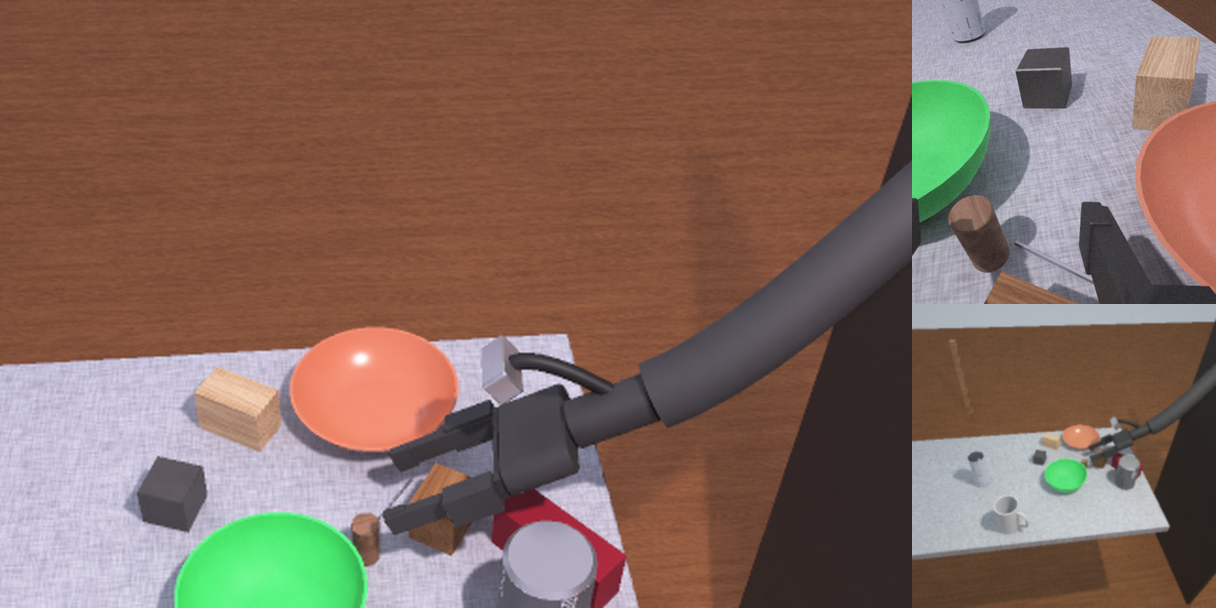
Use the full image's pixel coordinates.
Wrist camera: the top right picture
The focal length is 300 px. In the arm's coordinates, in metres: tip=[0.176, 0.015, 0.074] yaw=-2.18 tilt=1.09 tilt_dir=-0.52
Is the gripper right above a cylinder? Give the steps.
Cylinder: at (980, 233)
Spot straight below the gripper: (1024, 285)
Error right in the image: about -0.017 m
Error up in the image: about 0.010 m
Image right, in the arm's axes = (cos(yaw), sin(yaw)) = (cos(-2.18), sin(-2.18)) = (-0.572, -0.820)
Image up, in the arm's axes = (-sin(yaw), cos(yaw)) = (0.820, -0.572)
Move = error right * image right + error up * image up = -0.017 * (-0.572, -0.820) + 0.010 * (0.820, -0.572) = (0.018, 0.008) m
Goal = tip + move = (0.176, 0.015) + (0.018, 0.008) = (0.194, 0.023) m
Length of the move = sqrt(0.018^2 + 0.008^2) = 0.01970 m
Lined up (within 0.02 m)? 0.01970 < 0.02, so yes
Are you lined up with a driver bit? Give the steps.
Driver bit: at (1055, 261)
Spot straight below the gripper: (1024, 285)
Error right in the image: about 0.018 m
Error up in the image: about 0.013 m
Image right, in the arm's axes = (cos(yaw), sin(yaw)) = (cos(-2.18), sin(-2.18)) = (-0.572, -0.820)
Image up, in the arm's axes = (-sin(yaw), cos(yaw)) = (0.820, -0.572)
Move = error right * image right + error up * image up = 0.018 * (-0.572, -0.820) + 0.013 * (0.820, -0.572) = (0.000, -0.022) m
Goal = tip + move = (0.176, 0.015) + (0.000, -0.022) = (0.176, -0.007) m
Length of the move = sqrt(0.000^2 + (-0.022)^2) = 0.022 m
Lined up (within 0.02 m)? 0.022 >= 0.02, so no
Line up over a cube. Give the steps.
Cube: at (1045, 78)
Spot straight below the gripper: (1024, 285)
Error right in the image: about 0.020 m
Error up in the image: about 0.175 m
Image right, in the arm's axes = (cos(yaw), sin(yaw)) = (cos(-2.18), sin(-2.18)) = (-0.572, -0.820)
Image up, in the arm's axes = (-sin(yaw), cos(yaw)) = (0.820, -0.572)
Move = error right * image right + error up * image up = 0.020 * (-0.572, -0.820) + 0.175 * (0.820, -0.572) = (0.132, -0.116) m
Goal = tip + move = (0.176, 0.015) + (0.132, -0.116) = (0.308, -0.101) m
Length of the move = sqrt(0.132^2 + (-0.116)^2) = 0.176 m
Already lined up (within 0.02 m)? 0.176 >= 0.02, so no
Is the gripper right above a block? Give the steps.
Block: at (1165, 80)
Spot straight below the gripper: (1024, 285)
Error right in the image: about 0.107 m
Error up in the image: about 0.122 m
Image right, in the arm's axes = (cos(yaw), sin(yaw)) = (cos(-2.18), sin(-2.18)) = (-0.572, -0.820)
Image up, in the arm's axes = (-sin(yaw), cos(yaw)) = (0.820, -0.572)
Move = error right * image right + error up * image up = 0.107 * (-0.572, -0.820) + 0.122 * (0.820, -0.572) = (0.039, -0.158) m
Goal = tip + move = (0.176, 0.015) + (0.039, -0.158) = (0.215, -0.143) m
Length of the move = sqrt(0.039^2 + (-0.158)^2) = 0.163 m
Lined up (within 0.02 m)? 0.163 >= 0.02, so no
